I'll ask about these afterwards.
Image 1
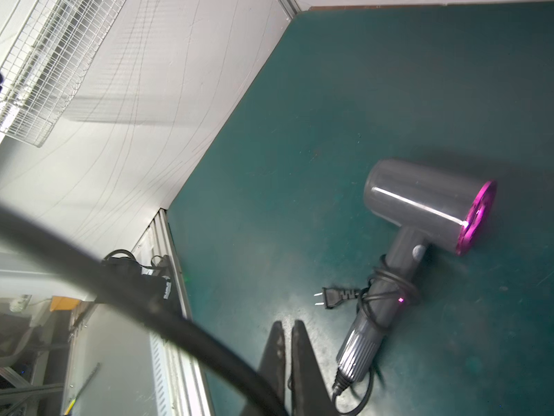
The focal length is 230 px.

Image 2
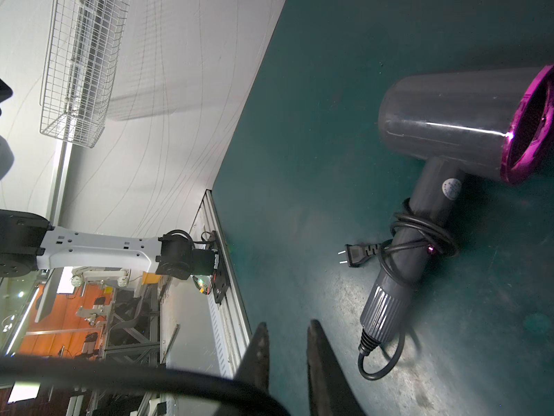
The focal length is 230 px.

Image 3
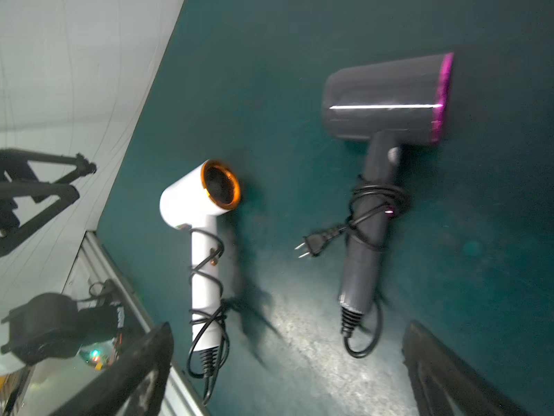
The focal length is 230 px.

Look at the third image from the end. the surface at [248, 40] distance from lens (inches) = 26.9
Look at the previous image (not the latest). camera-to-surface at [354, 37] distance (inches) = 15.2
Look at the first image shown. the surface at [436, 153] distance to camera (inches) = 12.1
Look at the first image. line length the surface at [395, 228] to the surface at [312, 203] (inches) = 5.7
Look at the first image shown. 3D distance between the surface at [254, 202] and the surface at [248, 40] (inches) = 18.9
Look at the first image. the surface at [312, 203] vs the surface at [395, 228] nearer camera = surface at [395, 228]
